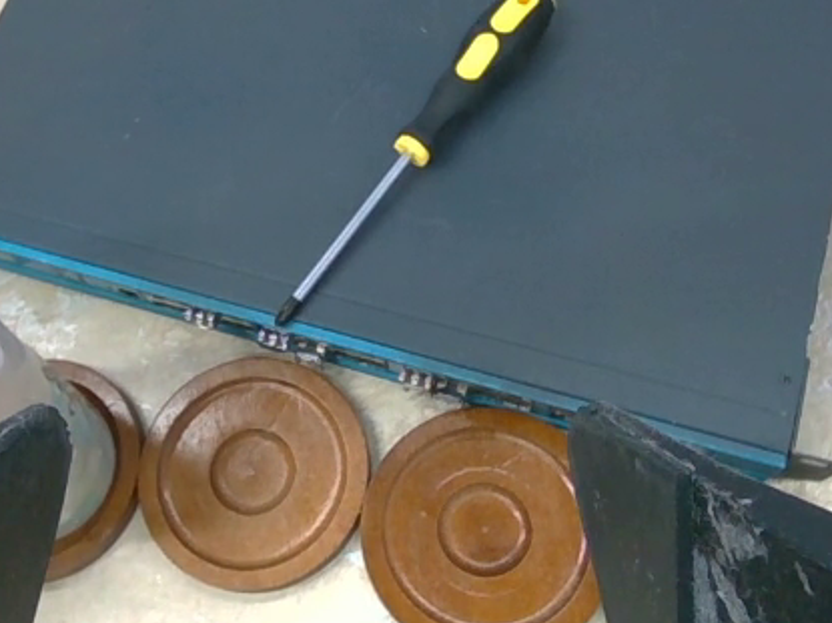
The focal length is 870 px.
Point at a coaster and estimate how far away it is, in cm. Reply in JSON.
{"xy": [255, 471], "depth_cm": 40.6}
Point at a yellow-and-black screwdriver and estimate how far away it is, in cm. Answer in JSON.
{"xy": [508, 31], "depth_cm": 39.5}
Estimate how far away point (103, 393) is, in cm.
43.3
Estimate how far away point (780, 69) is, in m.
0.40
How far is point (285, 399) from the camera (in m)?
0.41
